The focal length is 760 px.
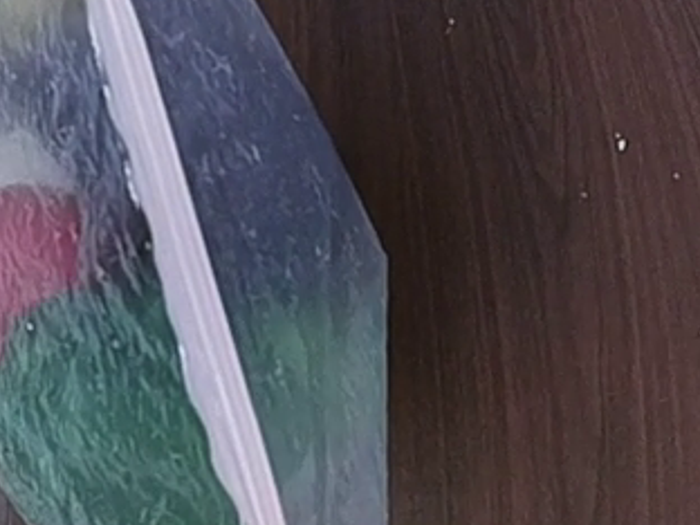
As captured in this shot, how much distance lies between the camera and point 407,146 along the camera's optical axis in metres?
0.450

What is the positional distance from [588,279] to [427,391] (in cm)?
12.9

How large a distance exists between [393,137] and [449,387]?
15.0 cm

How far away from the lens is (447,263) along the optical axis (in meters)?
0.434

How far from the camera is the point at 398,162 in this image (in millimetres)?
446

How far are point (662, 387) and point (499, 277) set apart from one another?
0.130 m

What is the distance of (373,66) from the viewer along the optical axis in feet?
1.518

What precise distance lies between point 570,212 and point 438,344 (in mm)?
127

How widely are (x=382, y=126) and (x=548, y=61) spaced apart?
0.139 metres

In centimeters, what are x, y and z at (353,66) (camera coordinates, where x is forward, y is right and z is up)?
(45.9, 0.3, 12.1)

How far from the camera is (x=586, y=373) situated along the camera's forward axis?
43.5 centimetres

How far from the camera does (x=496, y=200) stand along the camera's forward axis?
454mm

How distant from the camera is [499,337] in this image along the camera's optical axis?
42.8 centimetres

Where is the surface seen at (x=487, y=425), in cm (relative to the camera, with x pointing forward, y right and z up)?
(41.1, 7.6, -9.0)

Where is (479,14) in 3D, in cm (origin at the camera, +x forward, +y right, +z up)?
(49.7, 9.0, 16.8)

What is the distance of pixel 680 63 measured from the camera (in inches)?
21.05

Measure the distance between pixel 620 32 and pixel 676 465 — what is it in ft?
1.016

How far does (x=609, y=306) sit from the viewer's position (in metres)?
0.452
